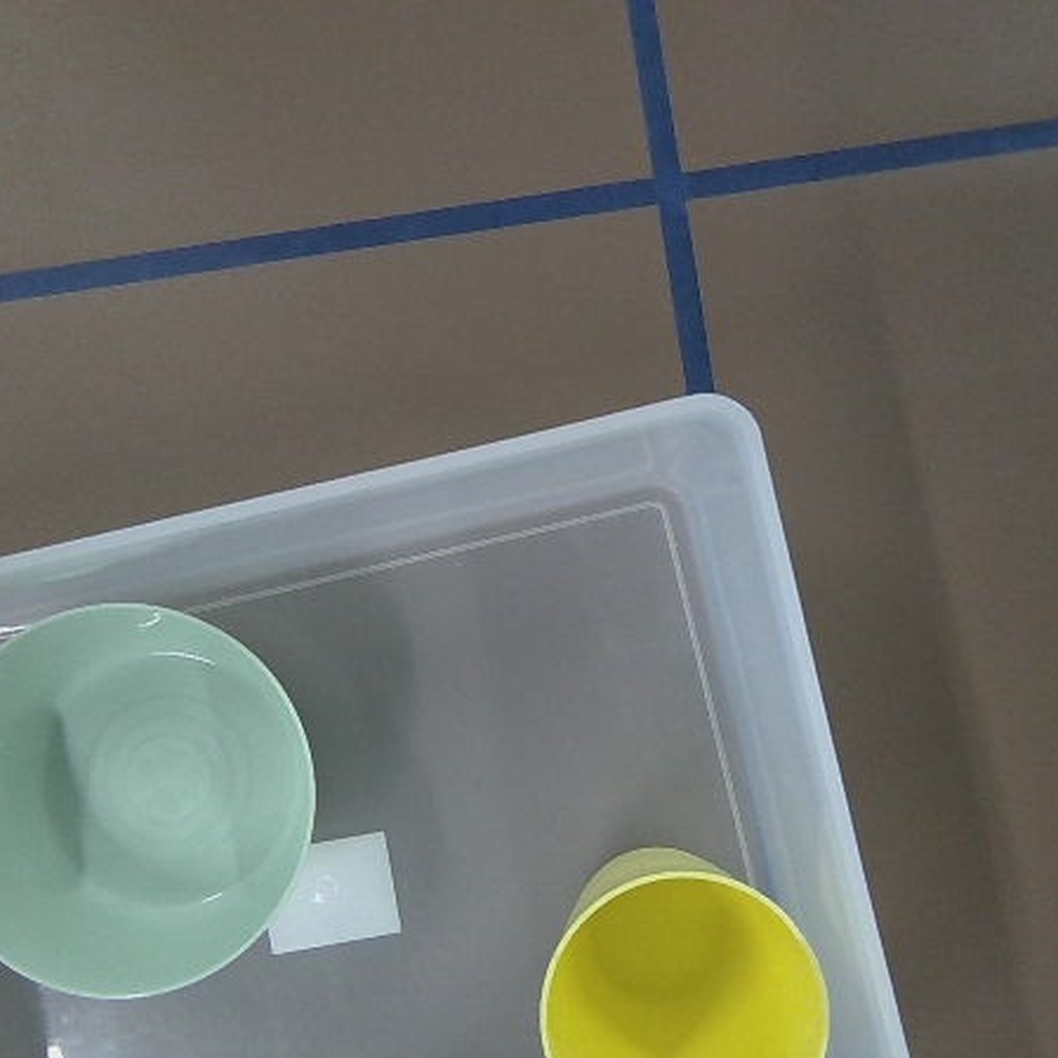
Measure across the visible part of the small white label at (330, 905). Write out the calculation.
True size ≈ 3.4 cm
Edge pixels: (320, 844), (337, 944)
Size in the image = √((337 − 320)² + (944 − 844)²) = 101 px
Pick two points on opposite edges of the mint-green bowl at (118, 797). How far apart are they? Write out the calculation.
True size ≈ 12.2 cm
Edge pixels: (117, 604), (117, 1000)
Size in the image = 1000 − 604 = 396 px
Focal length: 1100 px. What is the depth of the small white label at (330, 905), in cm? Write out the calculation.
Distance from the camera = focal length × true size / size in the image = 1100 × 3.4 / 101 = 37.0 cm
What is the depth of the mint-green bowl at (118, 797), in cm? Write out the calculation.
Distance from the camera = focal length × true size / size in the image = 1100 × 12.2 / 396 = 33.9 cm
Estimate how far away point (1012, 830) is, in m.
0.376
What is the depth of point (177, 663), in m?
0.378
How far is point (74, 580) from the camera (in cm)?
32.9
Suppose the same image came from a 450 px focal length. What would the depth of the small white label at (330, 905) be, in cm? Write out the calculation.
Distance from the camera = focal length × true size / size in the image = 450 × 3.4 / 101 = 15.1 cm
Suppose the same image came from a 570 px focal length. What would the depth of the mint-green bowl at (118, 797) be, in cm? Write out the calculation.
Distance from the camera = focal length × true size / size in the image = 570 × 12.2 / 396 = 17.6 cm
